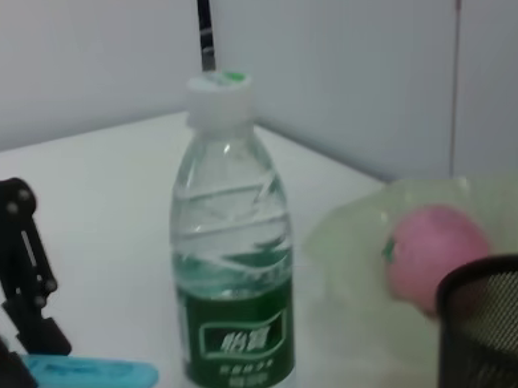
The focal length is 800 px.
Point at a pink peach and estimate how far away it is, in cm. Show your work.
Location: (433, 255)
Endpoints: (392, 294), (464, 214)
Size in the image = √((464 − 392)² + (294 − 214)²) = 108 px
Real size ≈ 6.5 cm
Distance from the camera = focal length × real size / size in the image = 800 × 6.5 / 108 = 48.1 cm
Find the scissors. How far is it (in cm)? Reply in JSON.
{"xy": [85, 378], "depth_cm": 35.9}
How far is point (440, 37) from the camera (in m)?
0.60
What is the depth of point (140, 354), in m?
0.48
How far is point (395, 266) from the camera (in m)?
0.49
